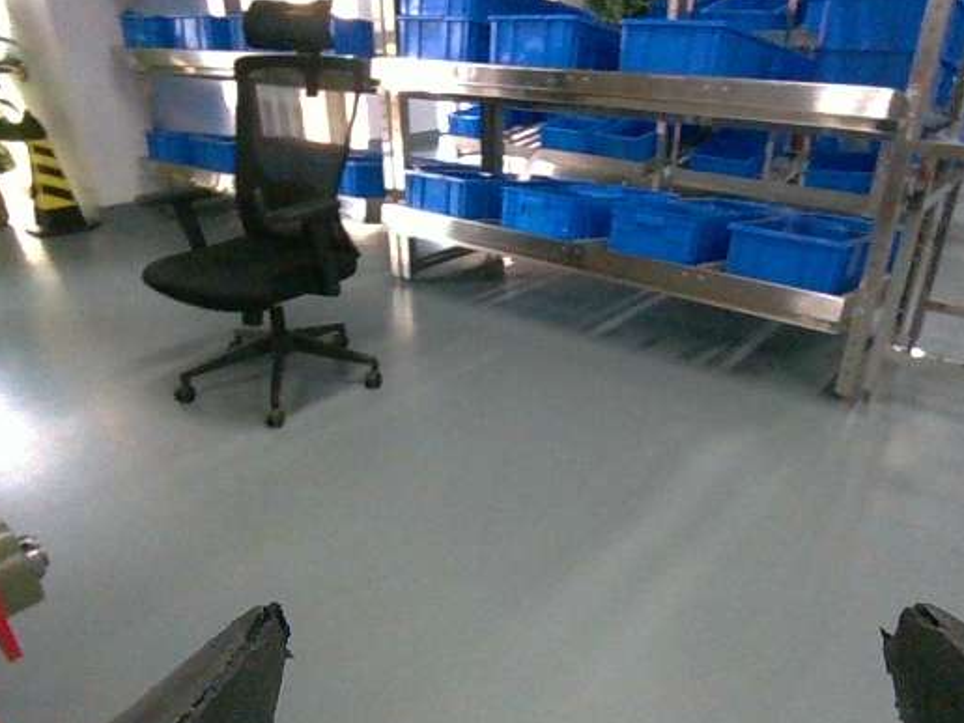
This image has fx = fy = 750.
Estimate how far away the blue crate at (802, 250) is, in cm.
223.9
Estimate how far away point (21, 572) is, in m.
0.52
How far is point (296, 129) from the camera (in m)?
2.29
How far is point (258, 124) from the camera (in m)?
2.34
